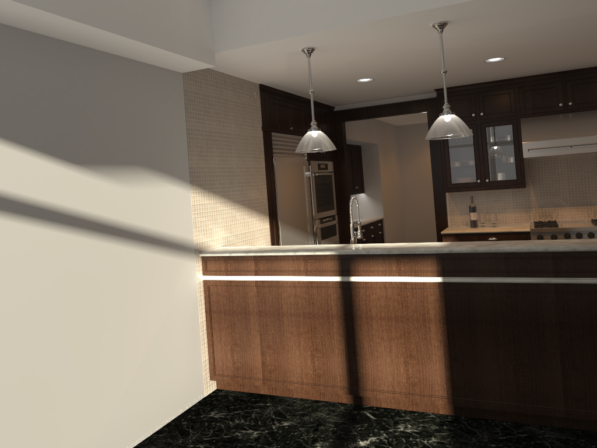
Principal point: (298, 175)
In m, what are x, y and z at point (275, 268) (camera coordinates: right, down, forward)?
(-0.17, 0.68, 3.77)

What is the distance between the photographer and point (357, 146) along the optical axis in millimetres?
8788

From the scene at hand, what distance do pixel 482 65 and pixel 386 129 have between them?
444 centimetres

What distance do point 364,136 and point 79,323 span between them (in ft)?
19.2

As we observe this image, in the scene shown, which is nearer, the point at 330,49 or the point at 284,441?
the point at 284,441

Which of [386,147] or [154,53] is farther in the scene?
[386,147]

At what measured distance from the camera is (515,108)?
19.2ft

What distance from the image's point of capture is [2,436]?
8.07 feet

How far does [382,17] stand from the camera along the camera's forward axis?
3.33 metres

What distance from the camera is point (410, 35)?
377cm

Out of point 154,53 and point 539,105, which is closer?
point 154,53

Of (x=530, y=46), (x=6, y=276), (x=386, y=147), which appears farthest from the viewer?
(x=386, y=147)

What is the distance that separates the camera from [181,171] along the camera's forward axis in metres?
3.88

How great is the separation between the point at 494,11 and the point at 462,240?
10.2 ft

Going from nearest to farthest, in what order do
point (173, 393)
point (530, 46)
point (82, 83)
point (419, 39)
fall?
point (82, 83)
point (173, 393)
point (419, 39)
point (530, 46)

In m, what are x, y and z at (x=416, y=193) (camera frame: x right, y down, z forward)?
(2.32, 0.36, 10.14)

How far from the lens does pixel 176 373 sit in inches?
144

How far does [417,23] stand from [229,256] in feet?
7.09

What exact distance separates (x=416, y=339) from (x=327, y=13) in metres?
2.24

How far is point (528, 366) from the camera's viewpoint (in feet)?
10.1

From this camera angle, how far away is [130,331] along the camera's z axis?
10.7 ft

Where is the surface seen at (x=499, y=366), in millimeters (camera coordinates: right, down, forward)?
(1228, 1166, 3147)

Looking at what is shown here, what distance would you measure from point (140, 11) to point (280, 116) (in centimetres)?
255
